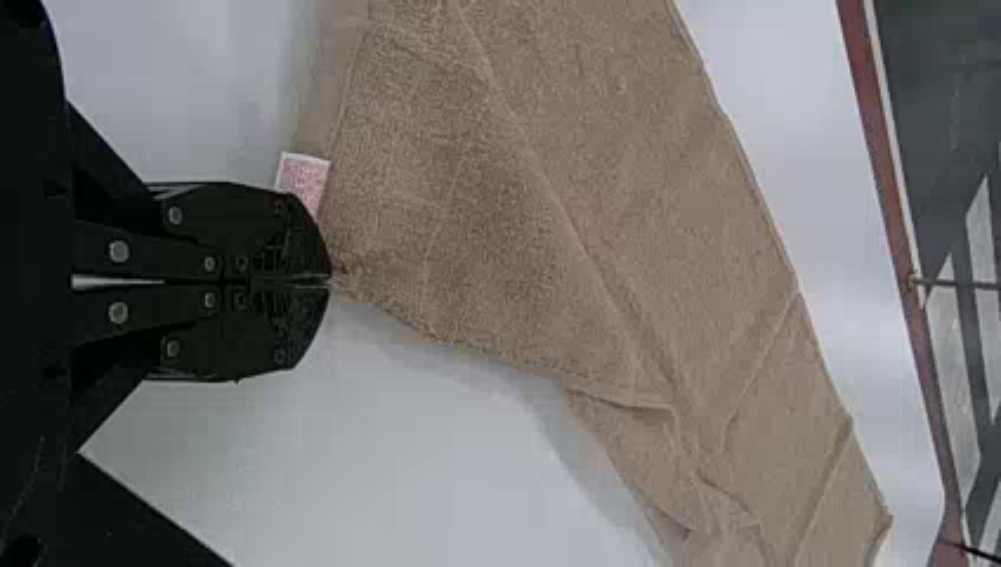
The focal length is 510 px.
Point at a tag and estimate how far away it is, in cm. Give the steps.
Position in the image: (305, 178)
Opposite edges: (277, 177), (325, 189)
Span in pixels = √((325 − 277)² + (189 − 177)²) = 49 px
True span ≈ 1.8 cm
Depth = focal length × true span ÷ span in pixels = 510 × 1.8 ÷ 49 = 18.7 cm
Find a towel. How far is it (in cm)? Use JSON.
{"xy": [532, 213], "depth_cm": 24.7}
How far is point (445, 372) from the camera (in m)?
0.248
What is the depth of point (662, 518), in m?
0.350
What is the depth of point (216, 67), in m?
0.181
